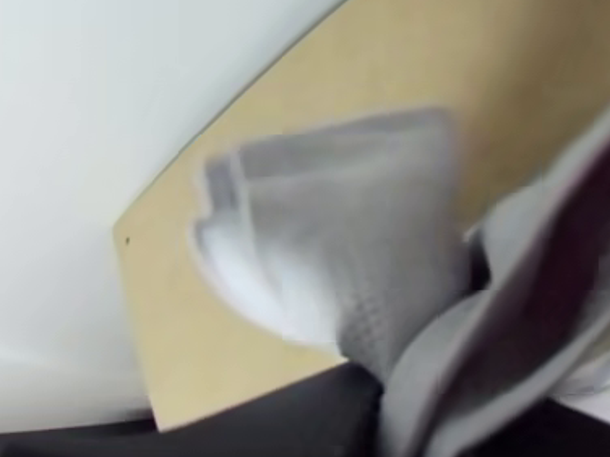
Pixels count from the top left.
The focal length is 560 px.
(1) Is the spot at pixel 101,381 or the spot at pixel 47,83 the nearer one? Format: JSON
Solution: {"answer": "spot at pixel 47,83"}
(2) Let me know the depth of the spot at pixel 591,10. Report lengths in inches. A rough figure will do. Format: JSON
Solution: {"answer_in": 10}
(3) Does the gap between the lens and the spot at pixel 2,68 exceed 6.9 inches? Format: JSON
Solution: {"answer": true}
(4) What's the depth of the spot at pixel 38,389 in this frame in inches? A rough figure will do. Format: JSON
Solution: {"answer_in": 37}
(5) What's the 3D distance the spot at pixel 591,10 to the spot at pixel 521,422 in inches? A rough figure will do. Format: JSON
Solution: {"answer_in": 10}
